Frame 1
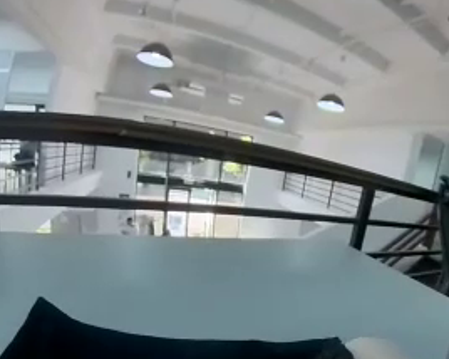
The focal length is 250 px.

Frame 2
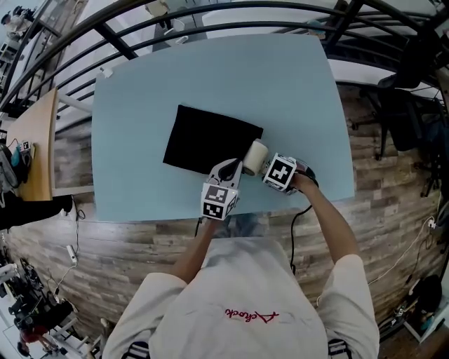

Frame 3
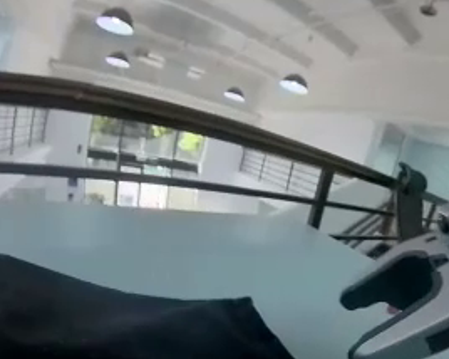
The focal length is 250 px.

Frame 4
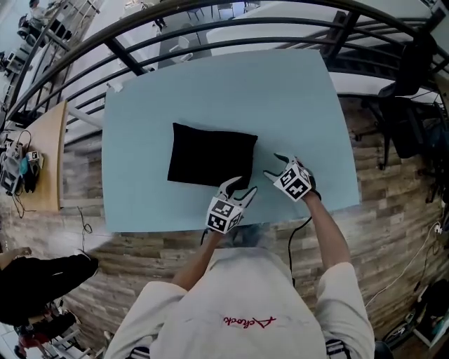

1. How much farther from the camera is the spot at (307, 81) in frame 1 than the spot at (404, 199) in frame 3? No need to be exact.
5.3 metres
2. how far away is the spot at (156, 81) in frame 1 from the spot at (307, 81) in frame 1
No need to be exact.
about 3.8 metres
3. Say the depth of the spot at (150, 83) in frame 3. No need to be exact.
about 7.1 metres
